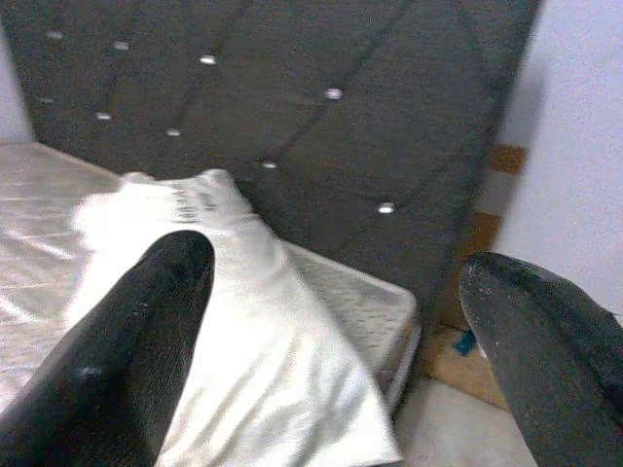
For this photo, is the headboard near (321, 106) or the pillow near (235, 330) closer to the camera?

Pretty sure it's the pillow.

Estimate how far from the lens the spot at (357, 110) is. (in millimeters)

About 679 mm.

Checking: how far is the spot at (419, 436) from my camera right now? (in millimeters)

Around 922 mm.

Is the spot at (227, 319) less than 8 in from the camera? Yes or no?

no

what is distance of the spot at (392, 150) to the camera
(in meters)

0.674 m from the camera.

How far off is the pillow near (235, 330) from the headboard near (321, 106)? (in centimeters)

Around 44.0 cm.

